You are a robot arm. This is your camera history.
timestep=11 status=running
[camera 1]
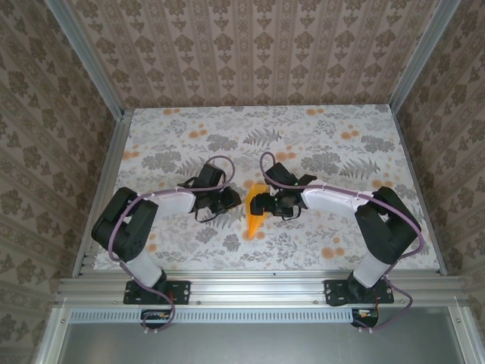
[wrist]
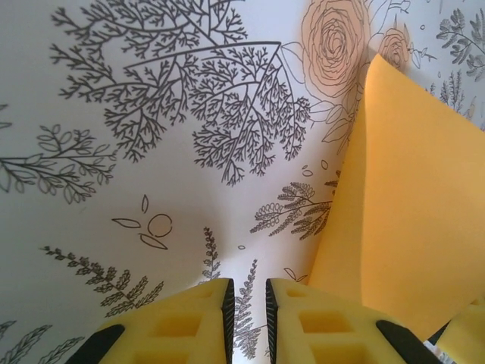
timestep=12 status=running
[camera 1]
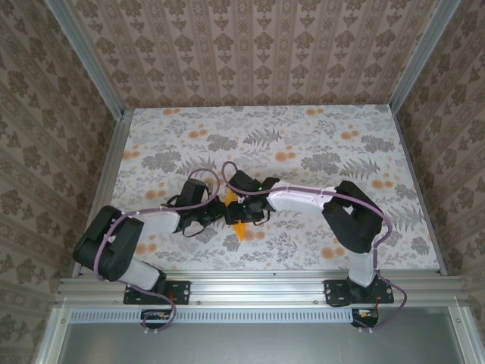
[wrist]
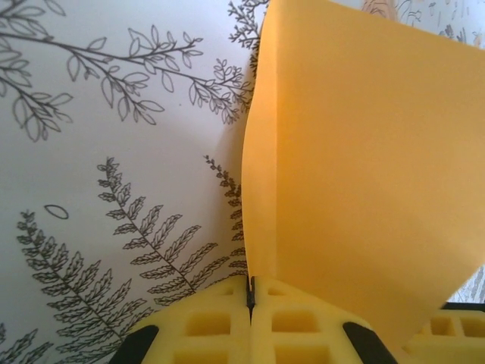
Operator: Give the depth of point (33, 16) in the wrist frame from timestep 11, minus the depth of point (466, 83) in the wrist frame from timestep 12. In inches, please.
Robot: -1.6 inches.
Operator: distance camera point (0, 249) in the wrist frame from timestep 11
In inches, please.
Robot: 2.5 inches.
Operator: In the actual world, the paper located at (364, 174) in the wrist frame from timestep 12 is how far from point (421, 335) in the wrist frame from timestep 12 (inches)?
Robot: 2.6 inches.
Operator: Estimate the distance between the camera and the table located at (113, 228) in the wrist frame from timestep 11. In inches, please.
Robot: 3.1 inches.
